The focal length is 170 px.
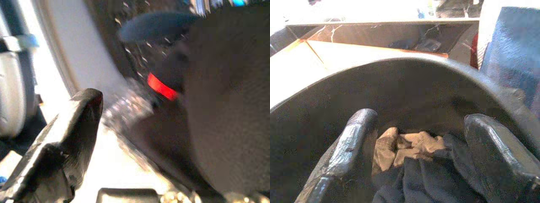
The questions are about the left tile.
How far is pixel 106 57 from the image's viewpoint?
265 mm

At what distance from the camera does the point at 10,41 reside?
206 millimetres

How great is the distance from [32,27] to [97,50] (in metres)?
0.086

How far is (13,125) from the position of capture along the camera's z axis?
0.885ft

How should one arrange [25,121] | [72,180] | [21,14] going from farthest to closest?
[25,121]
[21,14]
[72,180]

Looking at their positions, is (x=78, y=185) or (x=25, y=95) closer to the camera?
(x=78, y=185)

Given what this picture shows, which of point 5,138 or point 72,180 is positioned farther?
point 5,138

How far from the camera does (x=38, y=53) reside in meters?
0.210

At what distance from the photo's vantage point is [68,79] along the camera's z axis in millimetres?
222

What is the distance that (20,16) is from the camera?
199 millimetres

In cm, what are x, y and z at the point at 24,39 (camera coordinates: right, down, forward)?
(-13.8, -7.5, 21.3)

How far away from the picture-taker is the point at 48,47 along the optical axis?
0.210 metres

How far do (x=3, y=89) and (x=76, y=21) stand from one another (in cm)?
13.2

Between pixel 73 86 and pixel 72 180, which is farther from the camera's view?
pixel 73 86

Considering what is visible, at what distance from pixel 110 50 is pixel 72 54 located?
0.070 m

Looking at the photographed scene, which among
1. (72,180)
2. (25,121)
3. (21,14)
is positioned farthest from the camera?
(25,121)

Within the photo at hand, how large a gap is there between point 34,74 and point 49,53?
52 mm

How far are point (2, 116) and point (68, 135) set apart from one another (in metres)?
0.252

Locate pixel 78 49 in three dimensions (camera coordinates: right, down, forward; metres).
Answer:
(-0.078, -0.069, 0.236)

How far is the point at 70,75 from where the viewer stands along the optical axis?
0.224 meters

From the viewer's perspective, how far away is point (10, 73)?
0.223 metres

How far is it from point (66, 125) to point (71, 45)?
0.648ft

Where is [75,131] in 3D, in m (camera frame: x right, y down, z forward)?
(-0.022, 0.012, 0.062)
